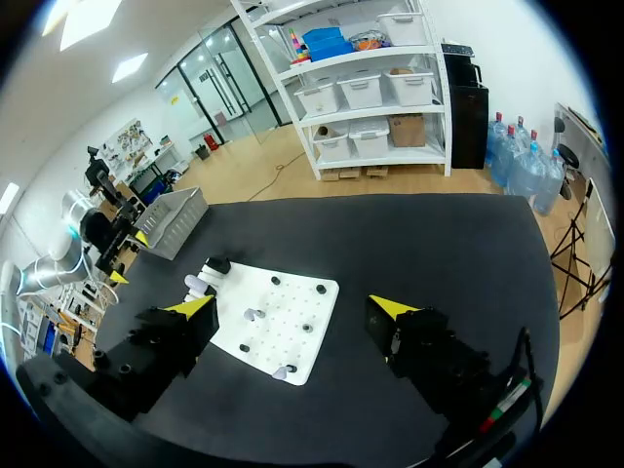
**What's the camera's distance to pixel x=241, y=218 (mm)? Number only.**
502

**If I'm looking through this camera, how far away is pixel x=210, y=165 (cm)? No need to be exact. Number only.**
350

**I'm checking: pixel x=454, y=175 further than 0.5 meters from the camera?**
Yes

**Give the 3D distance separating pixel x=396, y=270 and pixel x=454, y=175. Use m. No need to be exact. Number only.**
1.54

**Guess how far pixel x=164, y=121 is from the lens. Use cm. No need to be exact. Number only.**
359

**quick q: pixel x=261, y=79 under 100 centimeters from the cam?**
No

